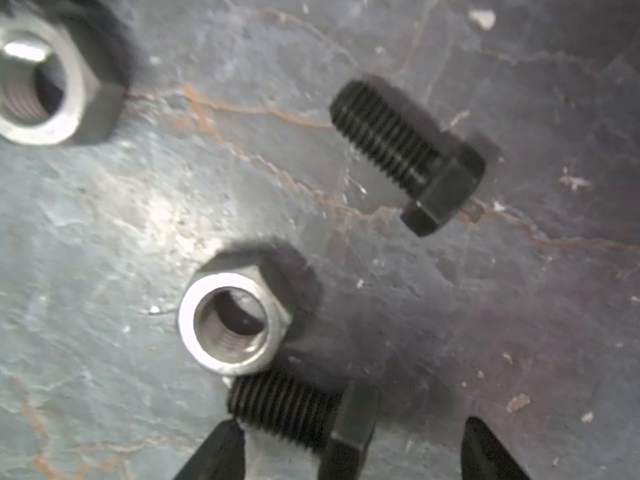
For 'the gripper does not have the silver nut at <42, 75> on its ___ side' to be inaccurate in the camera view, which word goes in the blank, right or left?
Options: left | right
left
Would shifting the silver nut at <42, 75> a little to the right in the picture bring it closer to the black screw at <437, 177> there?
Options: no | yes
yes
